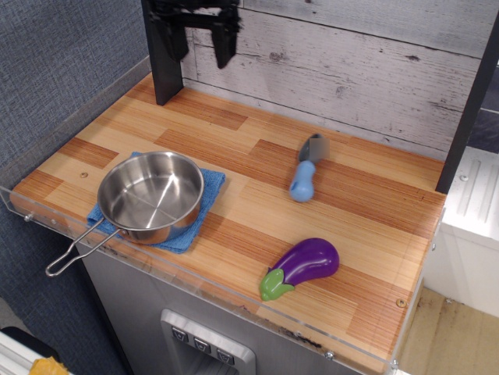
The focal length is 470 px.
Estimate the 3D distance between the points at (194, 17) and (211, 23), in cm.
2.0
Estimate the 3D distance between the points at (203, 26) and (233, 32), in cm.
3.3
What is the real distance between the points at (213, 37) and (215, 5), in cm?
3.0
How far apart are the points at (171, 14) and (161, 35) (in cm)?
2.3
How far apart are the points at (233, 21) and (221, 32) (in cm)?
1.5
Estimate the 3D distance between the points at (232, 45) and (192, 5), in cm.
6.0
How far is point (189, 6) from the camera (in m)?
0.44
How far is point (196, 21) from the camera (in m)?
0.46
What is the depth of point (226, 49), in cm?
45.7
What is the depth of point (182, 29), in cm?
49.4
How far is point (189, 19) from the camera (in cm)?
45.9
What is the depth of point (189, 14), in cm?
46.3
